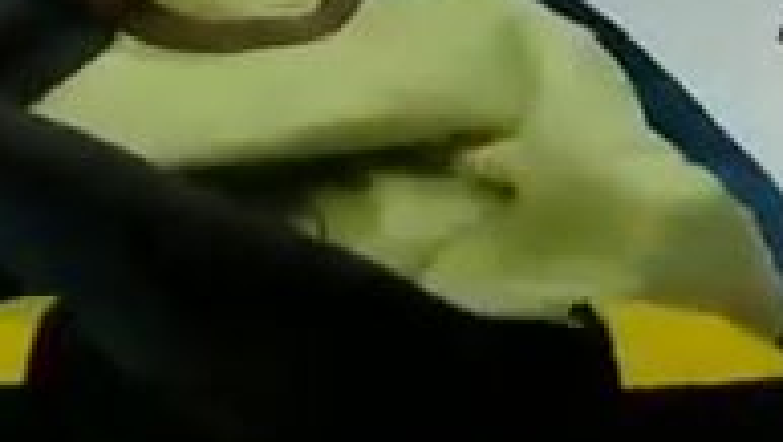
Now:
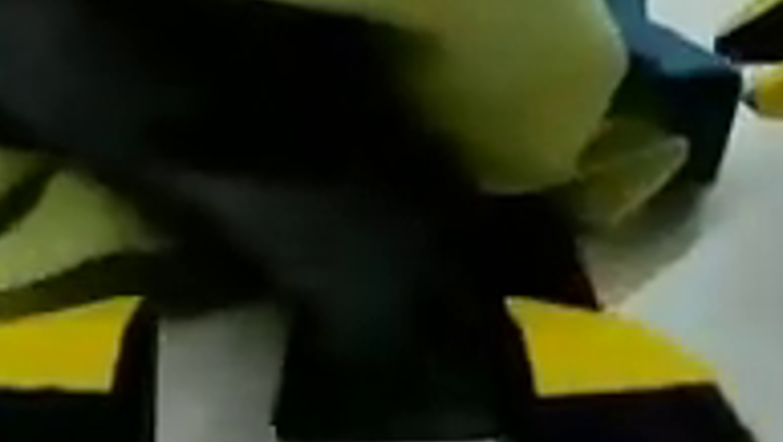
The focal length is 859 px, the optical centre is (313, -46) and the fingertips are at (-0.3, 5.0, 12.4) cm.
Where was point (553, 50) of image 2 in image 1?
[725, 287]
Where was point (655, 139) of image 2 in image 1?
out of view
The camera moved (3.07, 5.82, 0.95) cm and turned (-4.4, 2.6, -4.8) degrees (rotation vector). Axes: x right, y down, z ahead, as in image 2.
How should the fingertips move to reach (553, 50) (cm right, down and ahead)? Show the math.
Same point in image 1: (725, 287)
Lens distortion: too large to triangulate
Depth: about 14.9 cm
Right of the camera = (x - centre x) * depth / focal length = (553 - 313) * 14.9 / 859 = 4.2 cm
Down from the camera = (y - centre y) * depth / focal length = (50 - (-46)) * 14.9 / 859 = 1.7 cm
Offset = (right, down, depth) - fingertips = (4.2, 1.7, 14.9) - (-0.3, 5.0, 12.4) = (4.5, -3.3, 2.5) cm
Between the fingers? no
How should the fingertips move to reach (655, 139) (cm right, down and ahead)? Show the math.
Same point in image 1: out of view, so can't triangulate
Depth: about 18.5 cm
Right of the camera: about 8.0 cm
Down from the camera: about 4.3 cm
Offset = (right, down, depth) - fingertips = (8.0, 4.3, 18.5) - (-0.3, 5.0, 12.4) = (8.3, -0.7, 6.1) cm
Between the fingers? no
